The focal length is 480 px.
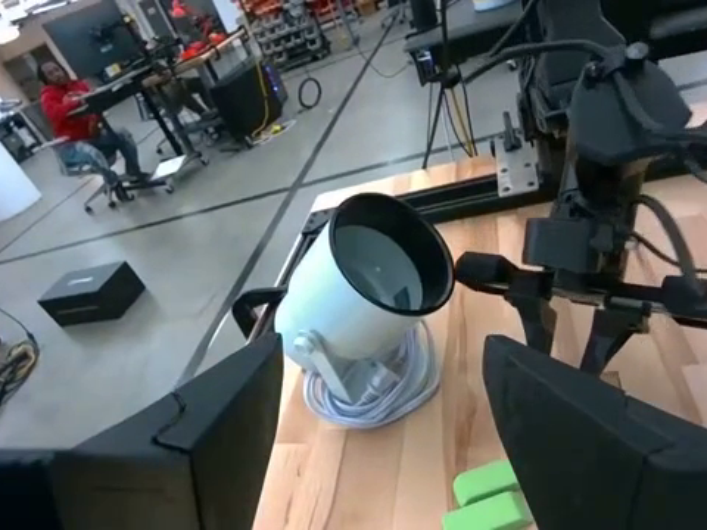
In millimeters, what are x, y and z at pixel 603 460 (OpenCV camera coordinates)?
(34, 27, 66)

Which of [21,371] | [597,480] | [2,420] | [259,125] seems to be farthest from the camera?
[259,125]

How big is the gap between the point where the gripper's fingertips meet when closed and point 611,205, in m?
0.29

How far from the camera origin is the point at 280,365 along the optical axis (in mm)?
102

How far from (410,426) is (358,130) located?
3.58 m

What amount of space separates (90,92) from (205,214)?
1.37 meters

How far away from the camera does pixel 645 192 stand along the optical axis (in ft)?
1.85

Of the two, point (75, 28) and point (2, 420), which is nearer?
point (2, 420)

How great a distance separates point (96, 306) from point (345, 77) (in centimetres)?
358.7

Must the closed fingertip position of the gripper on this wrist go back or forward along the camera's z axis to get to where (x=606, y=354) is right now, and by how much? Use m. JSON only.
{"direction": "forward", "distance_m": 0.234}

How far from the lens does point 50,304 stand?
2.75 m

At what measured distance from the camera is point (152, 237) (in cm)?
345.3

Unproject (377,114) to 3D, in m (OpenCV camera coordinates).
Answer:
(0.194, -1.229, 3.899)

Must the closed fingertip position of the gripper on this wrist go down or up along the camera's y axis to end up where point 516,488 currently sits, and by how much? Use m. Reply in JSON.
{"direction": "down", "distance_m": 0.140}

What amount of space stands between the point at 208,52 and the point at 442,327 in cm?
423.8

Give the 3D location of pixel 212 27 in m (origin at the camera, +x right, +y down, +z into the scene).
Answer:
(-1.350, -2.279, 4.524)

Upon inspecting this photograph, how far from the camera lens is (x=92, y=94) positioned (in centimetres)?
358.7

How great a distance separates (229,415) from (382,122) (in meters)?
3.83

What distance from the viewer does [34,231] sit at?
14.320 feet

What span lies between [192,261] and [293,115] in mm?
2305

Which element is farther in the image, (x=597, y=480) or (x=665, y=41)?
(x=665, y=41)

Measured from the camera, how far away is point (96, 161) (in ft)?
12.53

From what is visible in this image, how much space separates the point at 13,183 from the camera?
460.0cm

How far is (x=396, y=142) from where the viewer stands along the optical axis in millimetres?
3322

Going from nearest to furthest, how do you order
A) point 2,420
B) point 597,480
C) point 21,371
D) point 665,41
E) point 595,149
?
point 597,480 → point 595,149 → point 665,41 → point 2,420 → point 21,371

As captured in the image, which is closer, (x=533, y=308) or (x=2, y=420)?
(x=533, y=308)

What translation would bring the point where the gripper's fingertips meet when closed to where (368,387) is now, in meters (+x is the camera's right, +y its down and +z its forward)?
(0.007, 0.090, 0.317)
